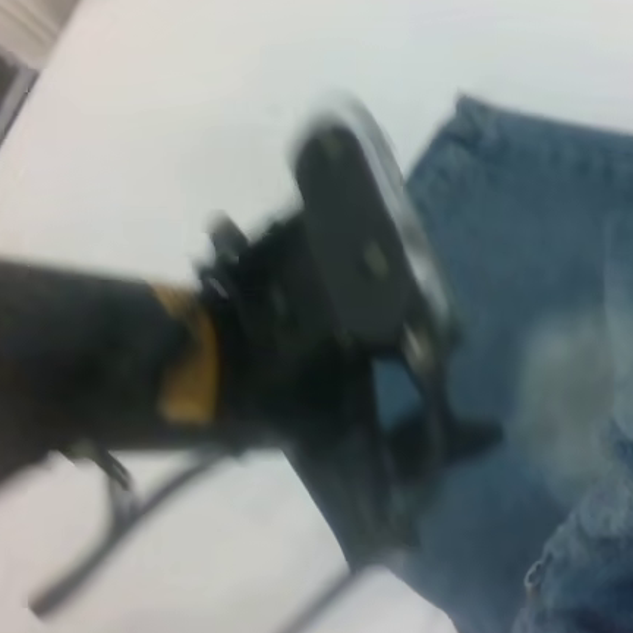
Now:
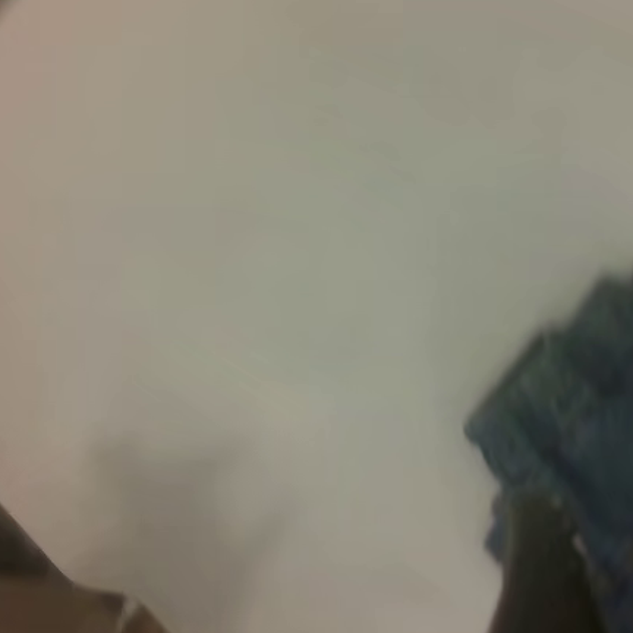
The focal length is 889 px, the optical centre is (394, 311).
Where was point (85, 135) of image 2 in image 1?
out of view
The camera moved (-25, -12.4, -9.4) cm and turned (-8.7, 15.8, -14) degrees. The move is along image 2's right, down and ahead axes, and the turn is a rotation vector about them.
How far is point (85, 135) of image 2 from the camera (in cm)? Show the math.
Same point in image 1: out of view, so can't triangulate
Depth by eye ≈ 71.7 cm
